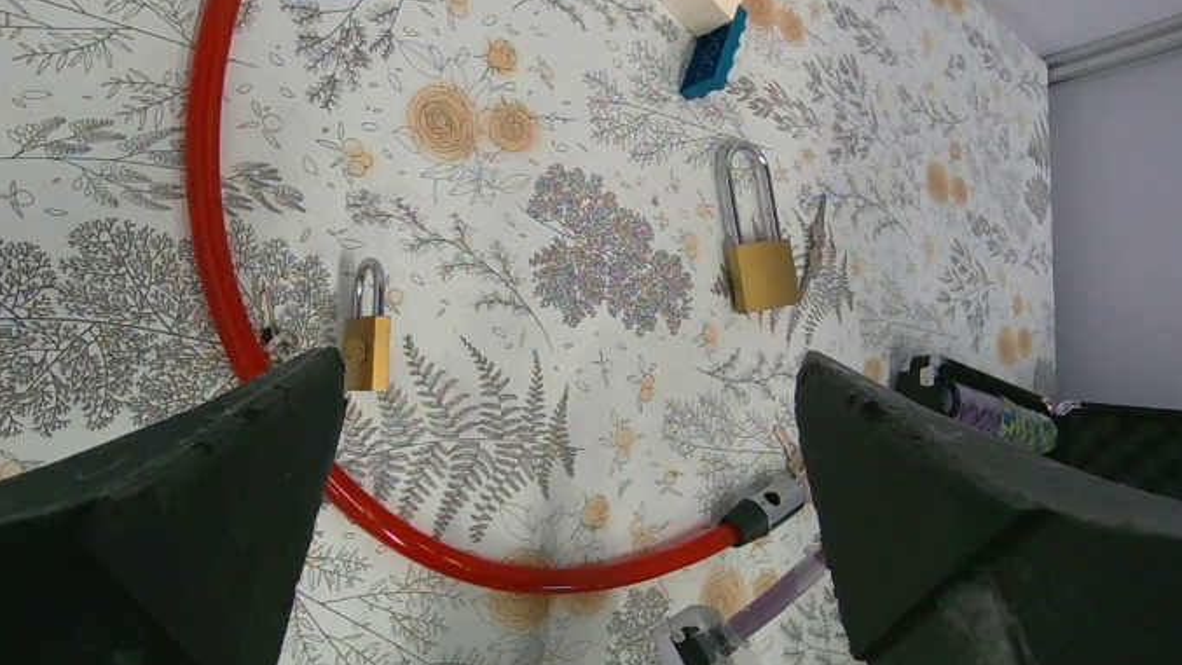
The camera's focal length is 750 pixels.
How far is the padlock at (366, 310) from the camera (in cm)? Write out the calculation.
True size ≈ 5.8 cm
Edge pixels: (366, 259), (366, 390)
Apparent size = 390 − 259 = 131 px
Distance = focal length × true size / apparent size = 750 × 5.8 / 131 = 33.2 cm
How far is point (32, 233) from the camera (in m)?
0.271
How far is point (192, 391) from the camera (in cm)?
29.6
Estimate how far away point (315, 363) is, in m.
0.136
